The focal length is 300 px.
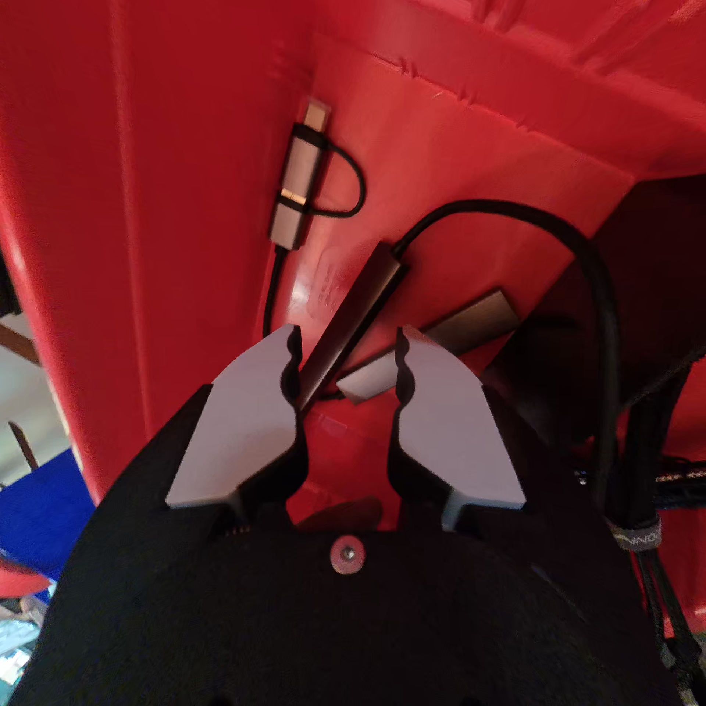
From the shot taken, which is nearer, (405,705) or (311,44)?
(405,705)

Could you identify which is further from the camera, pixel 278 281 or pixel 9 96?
pixel 278 281

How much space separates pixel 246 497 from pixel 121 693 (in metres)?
0.030

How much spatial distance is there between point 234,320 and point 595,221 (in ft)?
0.555

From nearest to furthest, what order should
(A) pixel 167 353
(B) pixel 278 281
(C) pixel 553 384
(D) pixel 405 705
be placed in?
(D) pixel 405 705 < (C) pixel 553 384 < (A) pixel 167 353 < (B) pixel 278 281

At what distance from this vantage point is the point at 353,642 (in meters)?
0.041

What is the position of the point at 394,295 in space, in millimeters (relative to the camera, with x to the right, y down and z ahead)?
(22, -30, 153)

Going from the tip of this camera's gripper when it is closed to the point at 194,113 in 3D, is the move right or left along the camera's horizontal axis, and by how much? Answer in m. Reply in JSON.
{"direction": "left", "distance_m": 0.044}

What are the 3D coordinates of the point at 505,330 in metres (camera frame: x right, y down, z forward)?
(0.071, -0.011, 0.138)

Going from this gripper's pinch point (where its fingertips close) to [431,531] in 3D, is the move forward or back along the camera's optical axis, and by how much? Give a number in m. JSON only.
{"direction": "back", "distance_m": 0.090}

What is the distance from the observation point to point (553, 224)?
0.079 m

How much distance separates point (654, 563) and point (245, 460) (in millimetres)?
190

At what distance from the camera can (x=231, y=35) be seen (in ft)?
0.266

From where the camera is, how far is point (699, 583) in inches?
5.66

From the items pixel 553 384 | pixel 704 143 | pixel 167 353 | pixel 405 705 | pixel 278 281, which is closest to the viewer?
pixel 405 705

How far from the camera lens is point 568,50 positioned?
0.203 feet

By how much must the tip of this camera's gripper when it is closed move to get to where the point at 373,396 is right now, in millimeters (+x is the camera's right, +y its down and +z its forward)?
(14, 36, 37)

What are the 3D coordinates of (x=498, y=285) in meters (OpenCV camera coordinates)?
(0.067, -0.031, 0.137)

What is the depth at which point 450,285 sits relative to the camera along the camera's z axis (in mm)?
143

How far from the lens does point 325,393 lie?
20.0 centimetres

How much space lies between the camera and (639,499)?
0.411ft

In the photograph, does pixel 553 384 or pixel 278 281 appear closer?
pixel 553 384

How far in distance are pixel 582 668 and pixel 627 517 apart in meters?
0.130

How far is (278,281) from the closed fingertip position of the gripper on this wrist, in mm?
54

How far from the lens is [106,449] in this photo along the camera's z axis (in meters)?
0.119

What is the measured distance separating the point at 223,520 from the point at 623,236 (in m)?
0.143

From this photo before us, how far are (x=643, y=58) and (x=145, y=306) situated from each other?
0.141 metres
